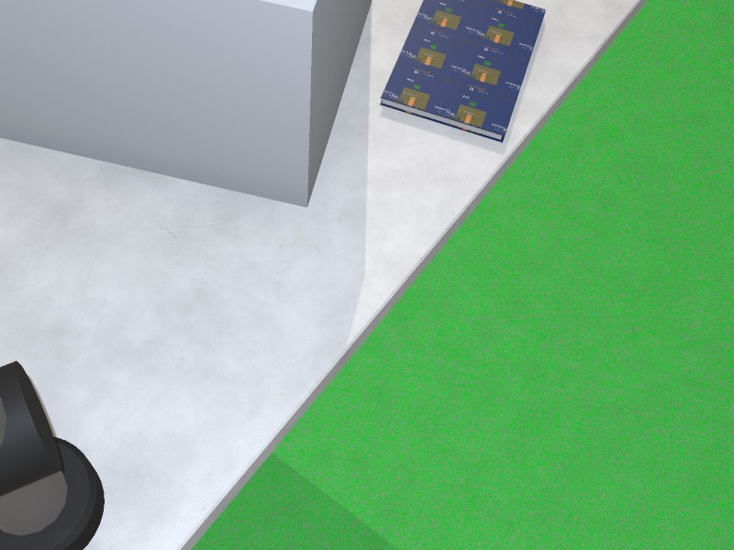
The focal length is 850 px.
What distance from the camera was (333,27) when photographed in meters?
0.641

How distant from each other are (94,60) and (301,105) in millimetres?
156

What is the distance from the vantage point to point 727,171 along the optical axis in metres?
1.830

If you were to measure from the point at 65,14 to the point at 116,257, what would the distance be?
19.4cm

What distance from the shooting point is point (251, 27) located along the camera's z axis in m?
0.561

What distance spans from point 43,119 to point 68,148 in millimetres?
36

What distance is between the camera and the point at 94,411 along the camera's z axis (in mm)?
626

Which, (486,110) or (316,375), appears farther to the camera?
(486,110)

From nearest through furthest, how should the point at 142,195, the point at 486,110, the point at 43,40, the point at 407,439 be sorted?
the point at 43,40 → the point at 142,195 → the point at 486,110 → the point at 407,439

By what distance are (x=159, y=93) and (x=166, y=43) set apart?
5.7 cm

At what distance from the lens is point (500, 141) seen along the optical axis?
2.558 ft

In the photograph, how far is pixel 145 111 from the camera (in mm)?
663

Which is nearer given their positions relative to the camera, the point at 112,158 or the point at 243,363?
the point at 243,363

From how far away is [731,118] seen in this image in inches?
75.06

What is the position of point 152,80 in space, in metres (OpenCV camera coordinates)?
(-0.158, -0.144, 0.629)

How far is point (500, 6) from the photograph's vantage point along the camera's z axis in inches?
33.56

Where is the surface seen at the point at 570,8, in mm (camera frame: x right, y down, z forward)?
(208, -273, 874)

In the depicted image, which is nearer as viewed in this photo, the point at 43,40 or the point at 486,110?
the point at 43,40

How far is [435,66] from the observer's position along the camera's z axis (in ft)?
2.645

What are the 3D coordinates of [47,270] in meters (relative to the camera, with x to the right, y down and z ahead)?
(-0.255, -0.003, 0.680)

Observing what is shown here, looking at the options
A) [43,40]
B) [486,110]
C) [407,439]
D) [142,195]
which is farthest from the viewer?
[407,439]

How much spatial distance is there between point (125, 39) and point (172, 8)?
0.184 feet

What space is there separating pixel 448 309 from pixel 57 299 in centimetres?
102.5
